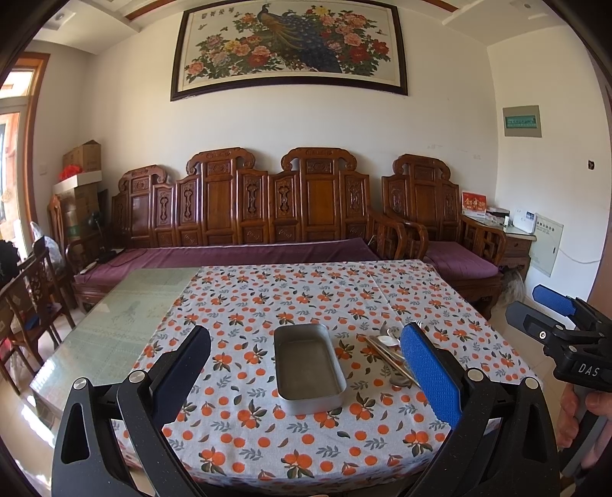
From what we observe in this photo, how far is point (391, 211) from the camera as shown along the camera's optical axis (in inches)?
62.17

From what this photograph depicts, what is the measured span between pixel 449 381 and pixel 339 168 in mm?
1623

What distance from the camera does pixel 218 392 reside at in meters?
0.397

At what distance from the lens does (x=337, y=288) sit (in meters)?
0.792

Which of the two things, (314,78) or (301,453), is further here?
(314,78)

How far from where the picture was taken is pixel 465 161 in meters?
1.547

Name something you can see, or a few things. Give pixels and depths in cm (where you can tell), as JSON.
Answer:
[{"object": "empty grey metal tray", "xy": [308, 363], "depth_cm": 48.3}, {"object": "side cabinet", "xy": [516, 245]}, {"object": "orange-patterned tablecloth", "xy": [306, 302], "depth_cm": 71.6}]

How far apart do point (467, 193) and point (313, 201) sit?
51.50 inches

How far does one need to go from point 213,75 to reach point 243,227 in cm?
120.9

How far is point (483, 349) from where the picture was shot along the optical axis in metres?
0.458

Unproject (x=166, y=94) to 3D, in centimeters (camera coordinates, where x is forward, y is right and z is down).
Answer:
(126.0, -109.4, -130.6)

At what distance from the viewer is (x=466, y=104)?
1354mm

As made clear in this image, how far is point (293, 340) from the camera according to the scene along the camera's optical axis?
544mm

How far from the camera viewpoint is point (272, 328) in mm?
595

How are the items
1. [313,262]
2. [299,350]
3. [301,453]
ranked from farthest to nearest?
[313,262] → [299,350] → [301,453]

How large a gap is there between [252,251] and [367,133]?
1.166 meters

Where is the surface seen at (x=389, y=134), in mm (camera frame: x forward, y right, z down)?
(1488, 625, -934)

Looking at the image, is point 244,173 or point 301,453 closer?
point 301,453
